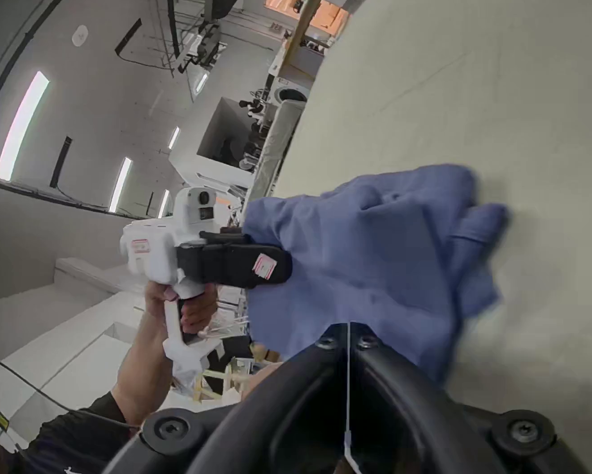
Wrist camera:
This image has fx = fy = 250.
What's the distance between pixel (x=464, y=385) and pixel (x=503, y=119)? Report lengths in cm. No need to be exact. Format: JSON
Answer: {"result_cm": 14}
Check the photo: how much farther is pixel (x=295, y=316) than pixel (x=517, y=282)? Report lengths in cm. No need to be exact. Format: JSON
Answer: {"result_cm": 15}
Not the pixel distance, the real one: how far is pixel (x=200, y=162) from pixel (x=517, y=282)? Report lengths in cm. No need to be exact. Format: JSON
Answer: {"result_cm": 766}
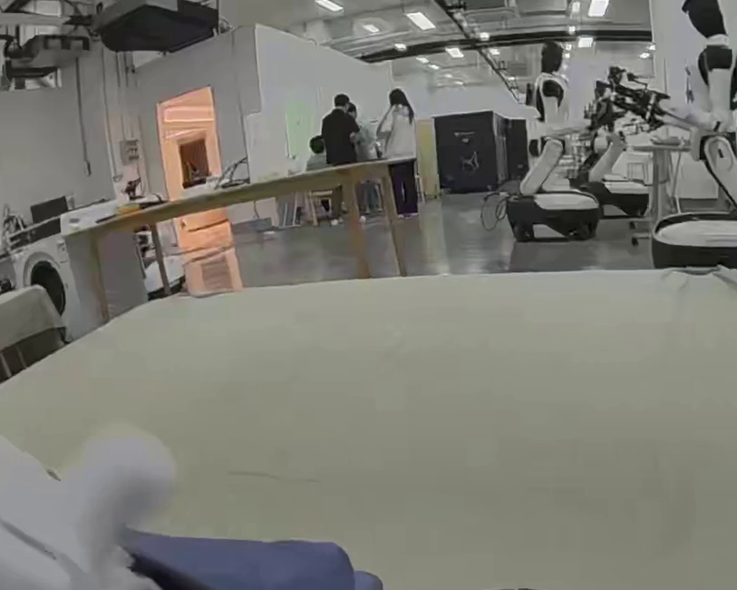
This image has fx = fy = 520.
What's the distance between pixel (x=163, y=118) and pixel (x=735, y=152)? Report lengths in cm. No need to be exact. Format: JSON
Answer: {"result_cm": 795}
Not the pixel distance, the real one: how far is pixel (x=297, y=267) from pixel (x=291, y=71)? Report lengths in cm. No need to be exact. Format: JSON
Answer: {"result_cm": 442}
